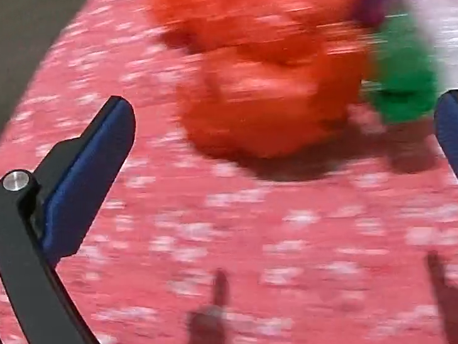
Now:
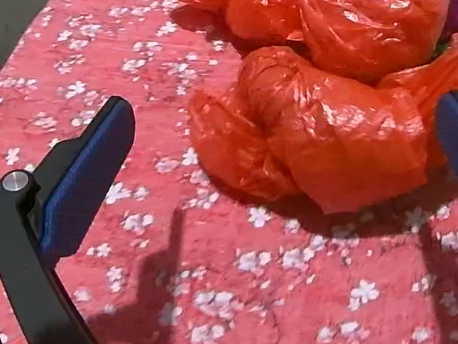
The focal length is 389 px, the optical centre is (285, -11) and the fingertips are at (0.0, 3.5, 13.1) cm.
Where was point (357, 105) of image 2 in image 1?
[273, 76]
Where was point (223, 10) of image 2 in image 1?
[194, 30]
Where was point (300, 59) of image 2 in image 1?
[239, 53]
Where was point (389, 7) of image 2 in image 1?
[298, 11]
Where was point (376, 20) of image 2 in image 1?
[290, 21]
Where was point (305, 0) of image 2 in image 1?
[244, 14]
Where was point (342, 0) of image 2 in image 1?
[267, 11]
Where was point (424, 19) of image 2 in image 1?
[326, 17]
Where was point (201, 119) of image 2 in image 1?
[178, 102]
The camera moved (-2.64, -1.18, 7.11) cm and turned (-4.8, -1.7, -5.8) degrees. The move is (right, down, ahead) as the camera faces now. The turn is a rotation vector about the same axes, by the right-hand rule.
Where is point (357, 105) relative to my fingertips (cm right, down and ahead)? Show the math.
Same point in image 1: (273, 76)
Lens distortion: small
With the camera's turn undone = (273, 76) rotated by (4.8, 1.7, 5.8) degrees = (278, 41)
Disparity in x = 278 - 357 = -79 px
Pixels from centre = 278 - 285 = -7 px
Depth = (focal length × move right - pixels from centre × move ahead) / disparity = (389 × (-2.64) - (-7) × 7.11) / (-79) = (-1026.96 - (-49.77)) / (-79) = -977.19 / (-79) = 12.4 cm
Right of the camera ≈ 2.4 cm
Down from the camera ≈ 3.9 cm
Offset = (right, down, depth) - fingertips = (2.4, 3.9, 12.4) - (0.0, 3.5, 13.1) = (2.4, 0.4, -0.7) cm
Between the fingers? maybe
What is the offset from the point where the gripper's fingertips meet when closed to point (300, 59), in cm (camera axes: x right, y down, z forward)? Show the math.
Same point in image 1: (239, 53)
Lens distortion: small
With the camera's turn undone = (239, 53) rotated by (4.8, 1.7, 5.8) degrees = (247, 15)
Disparity in x = 247 - 300 = -53 px
Pixels from centre = 247 - 285 = -38 px
Depth = (focal length × move right - pixels from centre × move ahead) / disparity = (389 × (-2.64) - (-38) × 7.11) / (-53) = (-1026.96 - (-270.18)) / (-53) = -756.78 / (-53) = 14.3 cm
Right of the camera = (x - centre x) × depth / focal length = (300 - 285) × 14.3 / 389 = 0.6 cm
Down from the camera = (y - centre y) × depth / focal length = (59 - (-11)) × 14.3 / 389 = 2.6 cm
Offset = (right, down, depth) - fingertips = (0.6, 2.6, 14.3) - (0.0, 3.5, 13.1) = (0.6, -0.9, 1.2) cm
Between the fingers? maybe
